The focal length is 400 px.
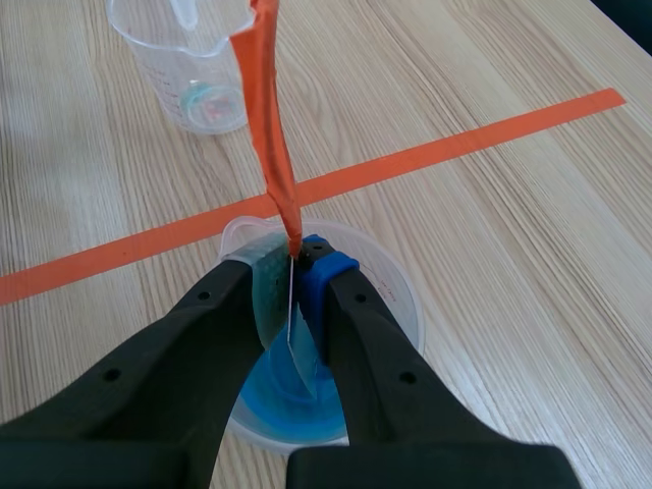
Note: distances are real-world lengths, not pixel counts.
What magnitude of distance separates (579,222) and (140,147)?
330mm

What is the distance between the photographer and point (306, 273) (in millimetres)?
110

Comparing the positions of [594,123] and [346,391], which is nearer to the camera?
[346,391]

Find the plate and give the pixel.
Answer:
(303, 359)

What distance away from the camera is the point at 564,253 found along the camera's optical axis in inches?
10.80

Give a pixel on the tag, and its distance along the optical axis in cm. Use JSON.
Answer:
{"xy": [267, 113], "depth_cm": 9.4}

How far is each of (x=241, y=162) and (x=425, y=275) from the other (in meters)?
0.156

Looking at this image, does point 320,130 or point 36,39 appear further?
point 36,39

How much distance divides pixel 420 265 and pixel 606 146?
194 mm

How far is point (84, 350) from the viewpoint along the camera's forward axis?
0.768 ft

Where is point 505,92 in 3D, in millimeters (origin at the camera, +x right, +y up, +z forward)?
(149, 129, 340)

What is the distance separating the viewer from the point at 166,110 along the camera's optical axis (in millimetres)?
292

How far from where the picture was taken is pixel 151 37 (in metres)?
0.311

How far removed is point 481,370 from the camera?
0.781ft

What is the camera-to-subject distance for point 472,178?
0.299 m

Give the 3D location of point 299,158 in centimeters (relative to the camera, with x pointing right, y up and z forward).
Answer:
(-2.5, 6.3, 30.1)

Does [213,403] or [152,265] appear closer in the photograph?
[213,403]

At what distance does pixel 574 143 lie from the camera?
317mm

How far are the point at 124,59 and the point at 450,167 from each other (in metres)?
0.290
